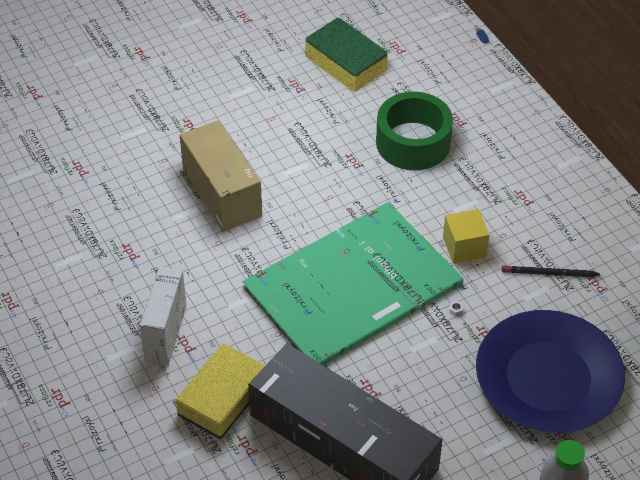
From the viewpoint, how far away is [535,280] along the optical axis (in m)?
1.884

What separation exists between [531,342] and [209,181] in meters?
0.451

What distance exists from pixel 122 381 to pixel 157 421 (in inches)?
2.85

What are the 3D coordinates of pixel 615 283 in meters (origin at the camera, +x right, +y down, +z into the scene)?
(0.371, 0.055, 1.881)

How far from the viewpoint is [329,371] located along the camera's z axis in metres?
1.714

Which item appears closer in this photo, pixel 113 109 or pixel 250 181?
pixel 250 181

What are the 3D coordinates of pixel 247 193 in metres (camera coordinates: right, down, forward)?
(-0.092, -0.059, 1.900)

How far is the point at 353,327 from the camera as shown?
1822 millimetres

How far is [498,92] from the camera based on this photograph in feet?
6.880

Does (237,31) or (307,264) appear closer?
(307,264)

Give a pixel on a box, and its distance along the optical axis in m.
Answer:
(163,316), 1.754 m

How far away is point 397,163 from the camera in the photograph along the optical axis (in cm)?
200.0

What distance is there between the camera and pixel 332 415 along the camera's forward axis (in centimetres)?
167.6

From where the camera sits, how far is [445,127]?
6.519 feet

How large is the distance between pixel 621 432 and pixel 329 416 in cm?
34.7

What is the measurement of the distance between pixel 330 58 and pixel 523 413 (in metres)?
0.616

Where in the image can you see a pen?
(550, 271)

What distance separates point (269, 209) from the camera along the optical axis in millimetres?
1958

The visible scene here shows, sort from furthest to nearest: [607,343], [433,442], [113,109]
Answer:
[113,109] > [607,343] > [433,442]
